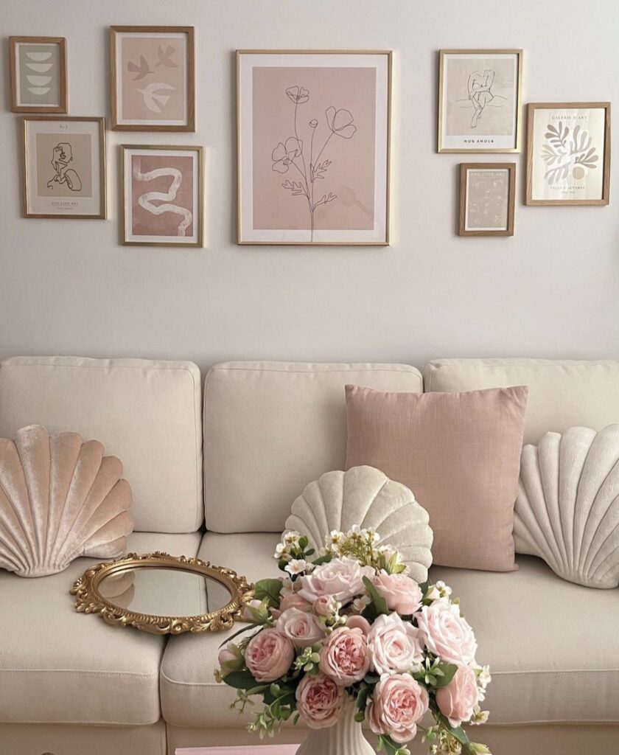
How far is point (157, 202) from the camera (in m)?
2.467
